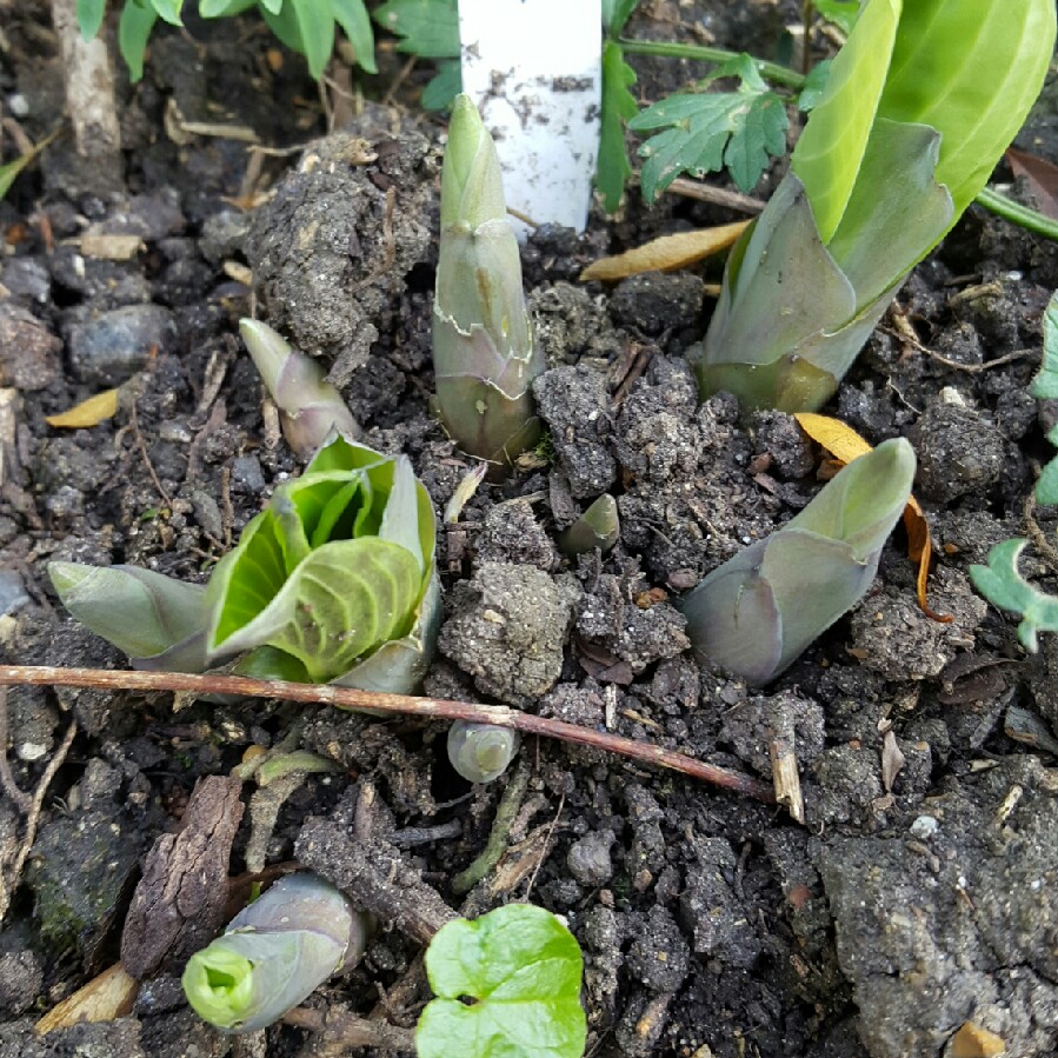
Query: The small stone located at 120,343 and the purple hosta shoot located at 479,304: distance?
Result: Roughly 74 mm
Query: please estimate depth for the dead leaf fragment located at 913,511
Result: Roughly 218 mm
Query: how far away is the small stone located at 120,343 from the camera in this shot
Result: Roughly 257 mm
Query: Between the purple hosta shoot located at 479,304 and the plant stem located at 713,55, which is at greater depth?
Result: The plant stem
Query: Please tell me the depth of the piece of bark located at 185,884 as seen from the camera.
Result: Roughly 203 mm
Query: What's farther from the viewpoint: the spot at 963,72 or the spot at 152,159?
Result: The spot at 152,159
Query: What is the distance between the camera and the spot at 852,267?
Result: Roughly 212 mm
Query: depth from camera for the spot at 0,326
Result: Roughly 252 mm
